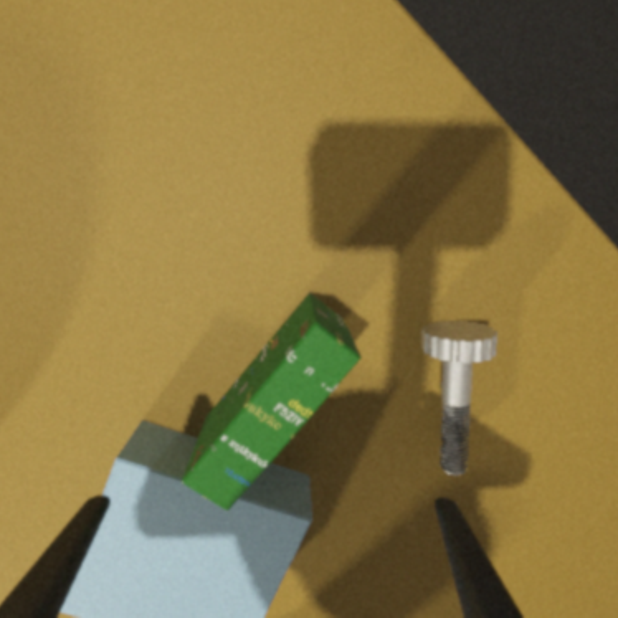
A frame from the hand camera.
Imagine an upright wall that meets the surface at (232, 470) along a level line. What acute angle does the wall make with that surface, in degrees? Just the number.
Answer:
90
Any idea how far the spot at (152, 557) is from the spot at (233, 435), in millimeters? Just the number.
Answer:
75
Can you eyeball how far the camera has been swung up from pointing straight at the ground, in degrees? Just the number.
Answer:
15
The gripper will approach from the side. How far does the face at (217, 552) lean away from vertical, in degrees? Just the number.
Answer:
90
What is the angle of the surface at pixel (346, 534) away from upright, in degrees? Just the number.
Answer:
90
